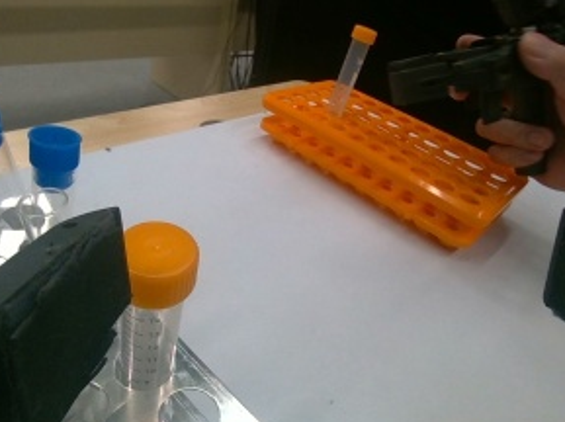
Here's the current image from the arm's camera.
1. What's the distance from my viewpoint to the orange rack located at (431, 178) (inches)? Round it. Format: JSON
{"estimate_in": 14}
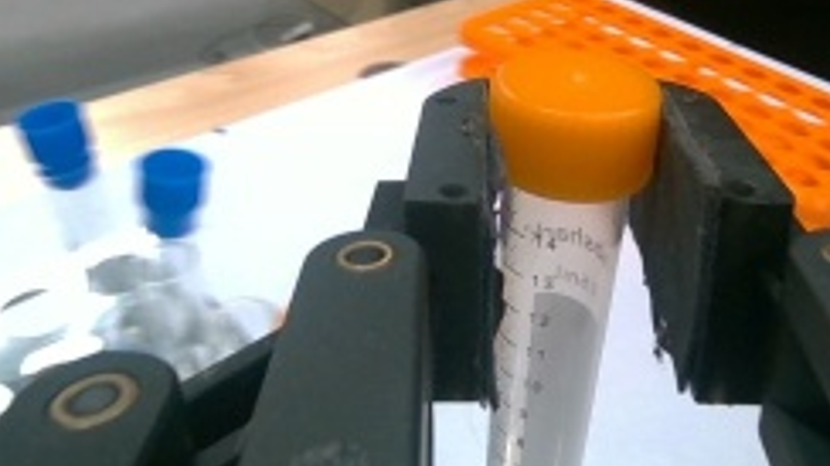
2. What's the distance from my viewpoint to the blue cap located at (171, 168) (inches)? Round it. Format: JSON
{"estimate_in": 7}
